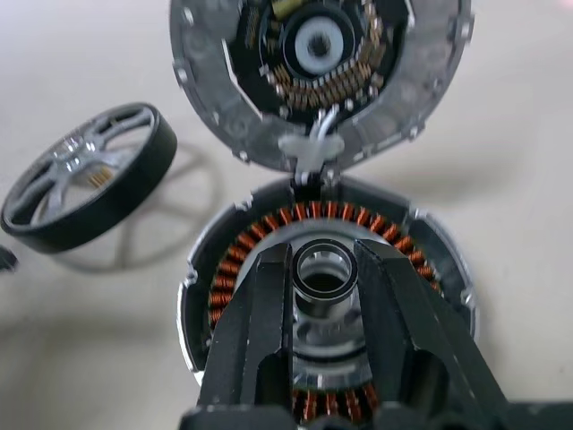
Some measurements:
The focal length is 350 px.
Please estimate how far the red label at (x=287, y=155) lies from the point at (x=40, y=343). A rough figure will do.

can't see any red label

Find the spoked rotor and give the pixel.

(x=84, y=179)

